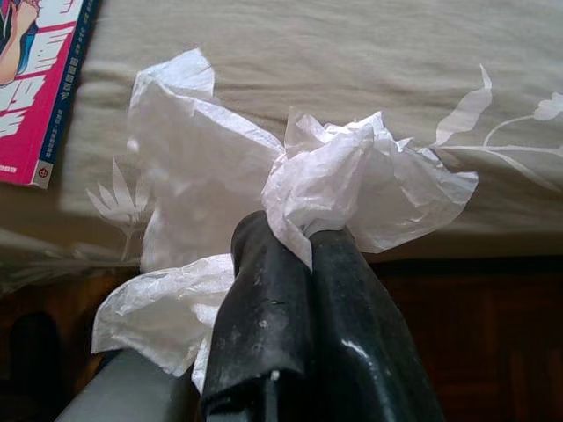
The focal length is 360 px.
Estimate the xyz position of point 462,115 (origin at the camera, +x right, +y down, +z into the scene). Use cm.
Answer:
(13.0, -6.7, 25.6)

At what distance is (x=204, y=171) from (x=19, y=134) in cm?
17.8

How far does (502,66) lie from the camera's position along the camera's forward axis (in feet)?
0.847

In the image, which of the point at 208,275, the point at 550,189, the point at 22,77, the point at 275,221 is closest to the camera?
the point at 275,221

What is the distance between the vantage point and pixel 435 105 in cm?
25.4

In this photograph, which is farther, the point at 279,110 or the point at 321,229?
the point at 279,110

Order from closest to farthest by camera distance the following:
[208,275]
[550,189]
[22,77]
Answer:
[208,275]
[22,77]
[550,189]

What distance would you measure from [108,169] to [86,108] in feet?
0.142

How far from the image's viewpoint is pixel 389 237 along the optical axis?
0.110 metres

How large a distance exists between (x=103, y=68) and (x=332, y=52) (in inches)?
6.25

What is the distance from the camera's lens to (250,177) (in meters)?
0.115

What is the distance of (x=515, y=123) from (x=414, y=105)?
0.253ft

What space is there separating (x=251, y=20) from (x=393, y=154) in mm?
199

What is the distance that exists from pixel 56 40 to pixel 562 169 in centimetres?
36.8

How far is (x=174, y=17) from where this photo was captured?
0.247 metres

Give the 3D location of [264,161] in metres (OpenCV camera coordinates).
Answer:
(-0.006, -0.015, 0.112)

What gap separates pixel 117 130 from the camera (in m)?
0.233

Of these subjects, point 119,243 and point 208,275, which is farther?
point 119,243

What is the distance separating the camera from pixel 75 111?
0.233m

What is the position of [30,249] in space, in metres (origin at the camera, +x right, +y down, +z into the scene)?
(-0.183, 0.030, 0.255)

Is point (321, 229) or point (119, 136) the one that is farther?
point (119, 136)

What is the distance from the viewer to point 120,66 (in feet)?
0.785

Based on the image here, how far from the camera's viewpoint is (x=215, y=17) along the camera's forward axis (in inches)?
9.80
